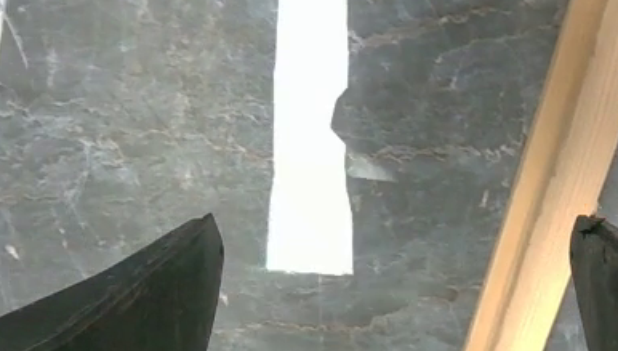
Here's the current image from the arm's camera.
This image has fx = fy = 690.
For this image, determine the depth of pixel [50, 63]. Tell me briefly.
Looks like 0.220 m.
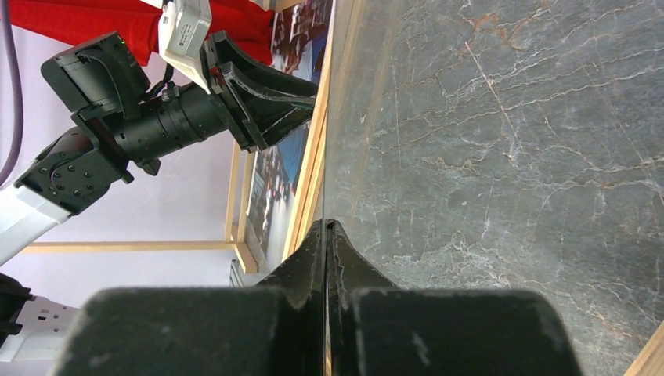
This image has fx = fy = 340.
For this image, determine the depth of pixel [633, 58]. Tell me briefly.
Looks like 0.127 m.
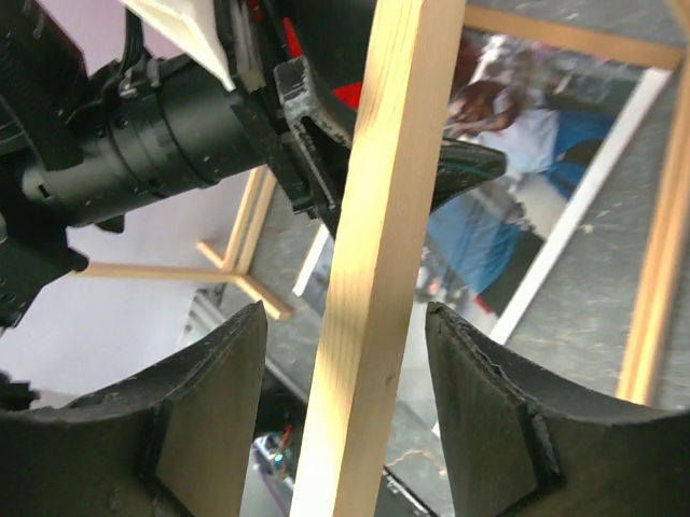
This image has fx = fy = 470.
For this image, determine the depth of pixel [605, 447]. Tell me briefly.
Looks like 0.046 m.
